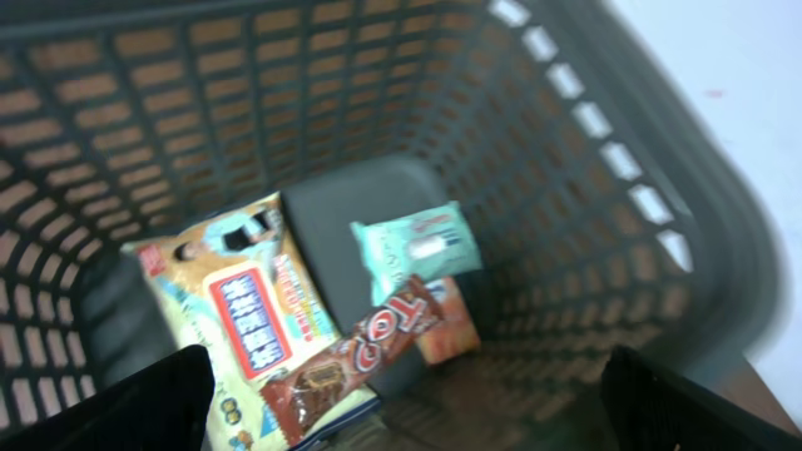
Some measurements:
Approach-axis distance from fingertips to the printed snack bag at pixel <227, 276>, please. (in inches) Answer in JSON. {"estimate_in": 8.5}
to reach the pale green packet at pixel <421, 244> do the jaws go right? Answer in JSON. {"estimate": true}
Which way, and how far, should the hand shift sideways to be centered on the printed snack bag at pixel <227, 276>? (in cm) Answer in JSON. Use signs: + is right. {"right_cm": -14.7}
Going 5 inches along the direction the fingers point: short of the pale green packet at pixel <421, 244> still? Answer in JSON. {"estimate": true}
